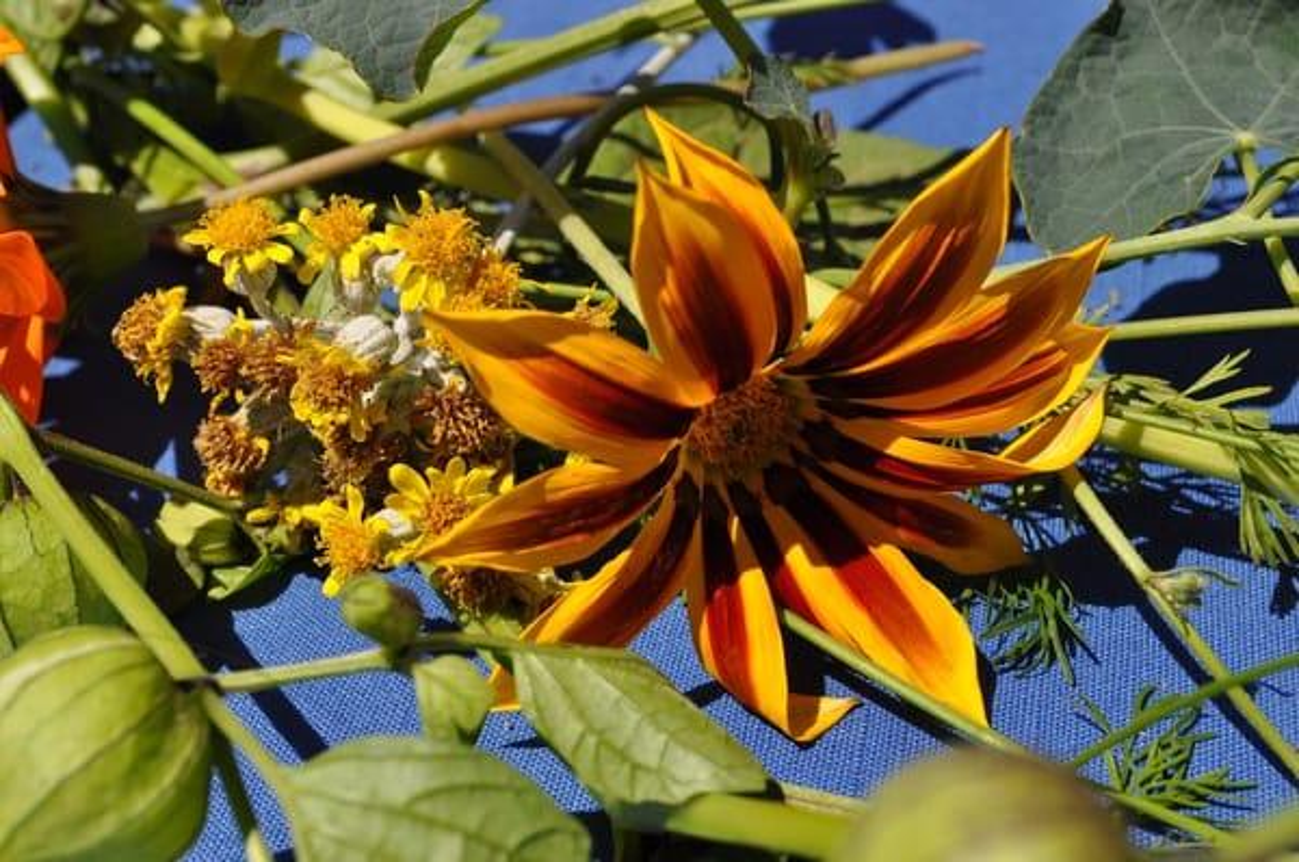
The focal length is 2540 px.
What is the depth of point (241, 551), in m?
0.329
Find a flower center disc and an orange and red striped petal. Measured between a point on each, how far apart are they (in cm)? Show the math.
Flower center disc: pixel (743, 429), depth ≈ 29.9 cm
Orange and red striped petal: pixel (975, 338), depth ≈ 28.0 cm
Gap in the image plane ≈ 2.7 cm
Depth gap = 29.9 − 28.0 = 1.9 cm
Straight-line distance = √(gap in the image plane² + depth gap²) = √(2.7² + 1.9²) = 3.3 cm
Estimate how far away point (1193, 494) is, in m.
0.322
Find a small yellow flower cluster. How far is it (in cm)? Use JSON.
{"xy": [343, 380], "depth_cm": 29.3}
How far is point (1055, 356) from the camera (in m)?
0.283
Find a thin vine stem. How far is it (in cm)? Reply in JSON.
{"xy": [971, 726], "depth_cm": 27.4}
